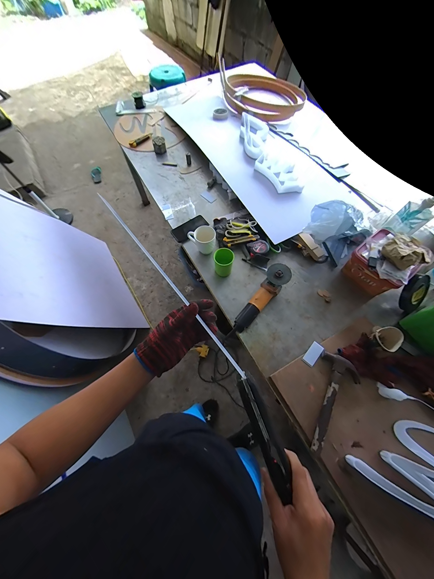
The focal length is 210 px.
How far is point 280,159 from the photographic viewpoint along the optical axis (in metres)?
1.019

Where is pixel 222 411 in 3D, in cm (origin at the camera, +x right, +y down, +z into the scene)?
(3.3, 75.9, 130.6)

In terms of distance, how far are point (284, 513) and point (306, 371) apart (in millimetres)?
430

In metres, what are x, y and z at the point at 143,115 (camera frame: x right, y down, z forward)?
(-0.459, -1.097, 1.316)

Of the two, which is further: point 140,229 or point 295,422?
point 140,229

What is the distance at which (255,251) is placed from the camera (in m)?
0.863

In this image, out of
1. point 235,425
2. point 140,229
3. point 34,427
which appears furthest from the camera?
point 140,229

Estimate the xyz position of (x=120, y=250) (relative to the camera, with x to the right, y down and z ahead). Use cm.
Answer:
(-80.2, -32.0, 173.5)

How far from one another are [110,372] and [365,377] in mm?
735

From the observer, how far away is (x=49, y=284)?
1.120 m

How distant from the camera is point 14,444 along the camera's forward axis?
0.972 feet

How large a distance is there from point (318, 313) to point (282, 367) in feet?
0.806

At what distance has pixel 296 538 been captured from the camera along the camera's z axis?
0.290 metres

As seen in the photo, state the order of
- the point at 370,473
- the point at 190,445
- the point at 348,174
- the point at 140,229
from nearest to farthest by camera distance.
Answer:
the point at 190,445 → the point at 370,473 → the point at 348,174 → the point at 140,229

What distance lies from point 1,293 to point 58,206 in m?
1.531

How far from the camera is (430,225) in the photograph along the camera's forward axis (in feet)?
3.075

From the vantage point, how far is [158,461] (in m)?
0.312

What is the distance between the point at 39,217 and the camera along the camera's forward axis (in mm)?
1221

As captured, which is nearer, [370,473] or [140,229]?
[370,473]

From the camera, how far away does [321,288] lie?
0.826 m

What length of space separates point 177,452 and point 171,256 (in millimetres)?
1500

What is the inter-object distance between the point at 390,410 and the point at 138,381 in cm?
74.0
